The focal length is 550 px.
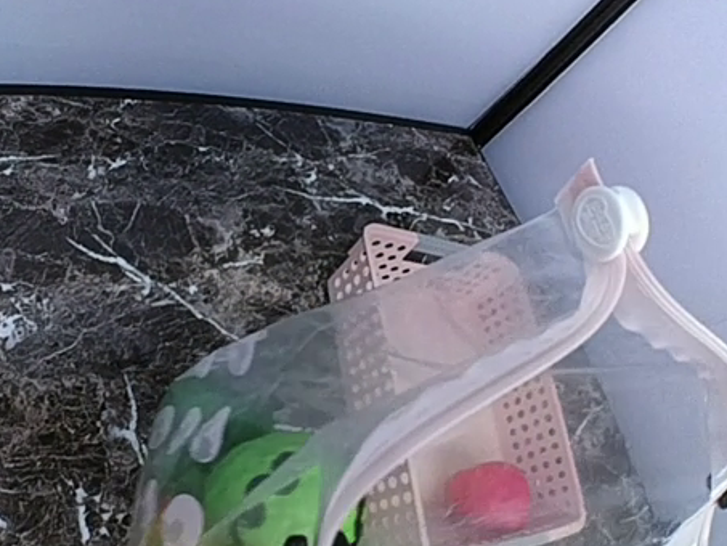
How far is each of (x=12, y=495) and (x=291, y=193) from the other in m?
0.397

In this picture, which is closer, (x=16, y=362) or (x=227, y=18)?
(x=16, y=362)

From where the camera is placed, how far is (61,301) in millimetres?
374

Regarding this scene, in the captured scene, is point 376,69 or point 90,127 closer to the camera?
point 90,127

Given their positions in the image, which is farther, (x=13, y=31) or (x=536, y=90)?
(x=536, y=90)

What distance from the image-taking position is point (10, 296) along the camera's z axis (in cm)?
35.0

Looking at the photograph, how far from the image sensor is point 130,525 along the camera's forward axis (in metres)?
0.326

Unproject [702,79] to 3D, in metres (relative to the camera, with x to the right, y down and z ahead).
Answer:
(0.490, -0.268, 0.655)

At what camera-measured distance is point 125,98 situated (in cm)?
50.7

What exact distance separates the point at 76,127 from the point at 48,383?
0.820 feet

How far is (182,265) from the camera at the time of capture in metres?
0.453

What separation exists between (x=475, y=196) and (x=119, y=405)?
58.4 centimetres

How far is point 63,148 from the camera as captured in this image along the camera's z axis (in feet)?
1.430

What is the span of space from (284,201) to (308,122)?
0.470ft

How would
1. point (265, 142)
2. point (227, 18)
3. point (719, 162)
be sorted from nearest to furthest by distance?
point (227, 18) → point (265, 142) → point (719, 162)

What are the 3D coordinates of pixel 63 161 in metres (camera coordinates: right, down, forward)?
(-0.264, -0.099, 0.431)

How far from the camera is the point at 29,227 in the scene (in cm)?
38.4

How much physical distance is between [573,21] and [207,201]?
0.624 meters

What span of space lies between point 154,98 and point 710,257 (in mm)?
740

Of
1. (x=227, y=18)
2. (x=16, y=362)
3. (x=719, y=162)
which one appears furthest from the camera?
(x=719, y=162)

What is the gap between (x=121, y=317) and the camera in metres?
0.397

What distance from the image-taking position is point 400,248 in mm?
518

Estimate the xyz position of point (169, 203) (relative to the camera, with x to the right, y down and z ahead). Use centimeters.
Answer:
(-17.6, -6.4, 47.8)
